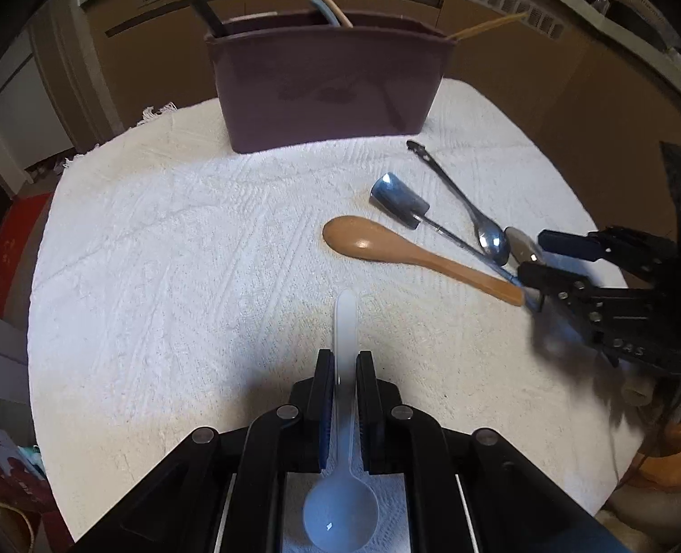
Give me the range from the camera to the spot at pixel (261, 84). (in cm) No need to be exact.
From the viewpoint of this photo, the spot at pixel (261, 84) is 15 cm away.
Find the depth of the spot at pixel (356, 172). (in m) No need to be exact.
The depth of the spot at pixel (356, 172) is 0.20 m.
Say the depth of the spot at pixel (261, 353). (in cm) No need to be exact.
In this image, the depth of the spot at pixel (261, 353) is roughly 14 cm.
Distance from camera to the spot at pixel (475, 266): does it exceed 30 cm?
No.
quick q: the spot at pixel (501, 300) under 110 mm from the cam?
No.
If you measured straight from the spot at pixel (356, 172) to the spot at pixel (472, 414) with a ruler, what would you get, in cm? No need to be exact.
Between the spot at pixel (356, 172) and the spot at pixel (472, 414), the distance is 19 cm.
